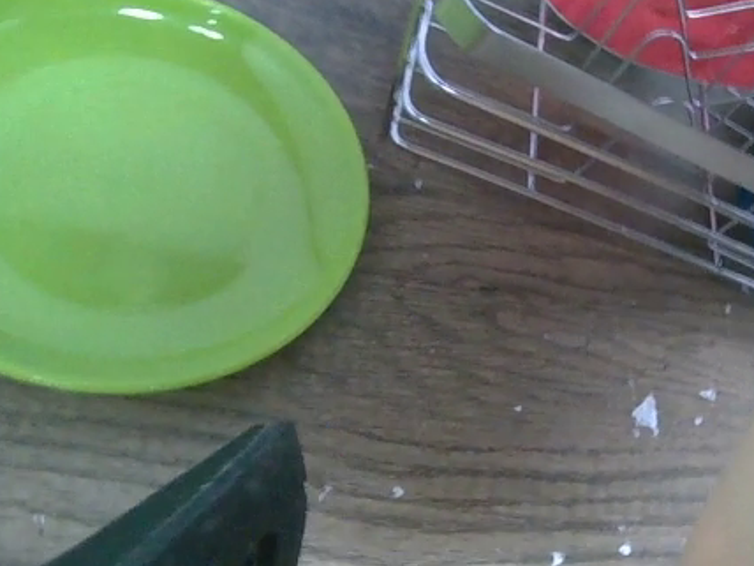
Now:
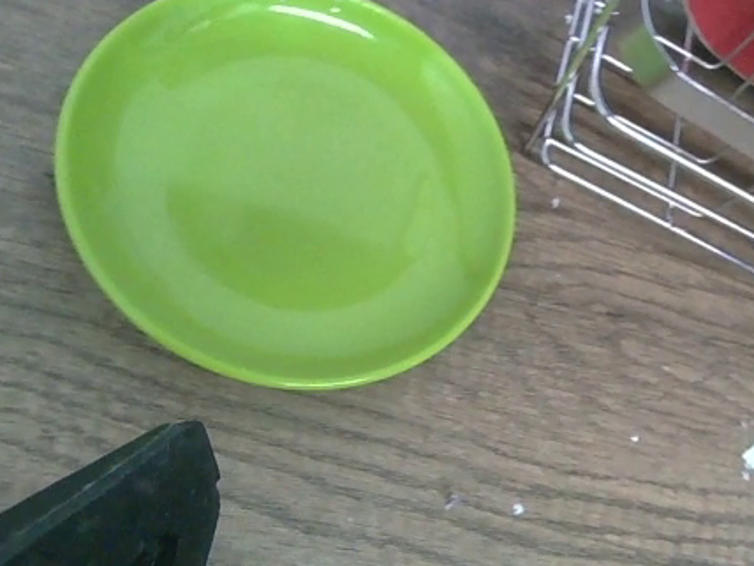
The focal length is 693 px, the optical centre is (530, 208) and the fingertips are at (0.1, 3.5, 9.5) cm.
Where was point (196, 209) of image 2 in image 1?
[9, 222]
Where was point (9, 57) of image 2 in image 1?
out of view
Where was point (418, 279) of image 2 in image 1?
[265, 268]
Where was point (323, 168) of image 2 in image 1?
[152, 166]
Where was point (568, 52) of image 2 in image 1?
[410, 30]
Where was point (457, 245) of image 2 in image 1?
[305, 231]
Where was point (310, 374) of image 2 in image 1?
[156, 376]
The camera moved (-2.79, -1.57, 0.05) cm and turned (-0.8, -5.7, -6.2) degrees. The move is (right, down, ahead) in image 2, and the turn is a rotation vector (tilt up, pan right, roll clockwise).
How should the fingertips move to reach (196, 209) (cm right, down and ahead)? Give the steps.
In image 1: (9, 222)
Lens distortion: small
Without the rotation = (9, 222) rotated by (0.8, 5.7, 6.2) degrees = (111, 163)
Disparity in x = 111 - 196 = -85 px
Pixels from centre = 111 - 530 = -419 px
Depth = (focal length · move right - pixels from centre · move ahead) / disparity = (693 · (-2.79) - (-419) · 0.05) / (-85) = (-1933.47 - (-20.95)) / (-85) = -1912.52 / (-85) = 22.5 cm
Right of the camera ≈ -11.0 cm
Down from the camera ≈ 0.0 cm
Offset = (right, down, depth) - fingertips = (-11.0, 0.0, 22.5) - (0.1, 3.5, 9.5) = (-11.1, -3.5, 13.0) cm
Between the fingers? no
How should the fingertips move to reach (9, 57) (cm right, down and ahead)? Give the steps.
In image 1: out of view, so can't triangulate
Depth ≈ 21.7 cm
Right of the camera ≈ -16.6 cm
Down from the camera ≈ -4.8 cm
Offset = (right, down, depth) - fingertips = (-16.6, -4.8, 21.7) - (0.1, 3.5, 9.5) = (-16.7, -8.3, 12.2) cm
Between the fingers? no
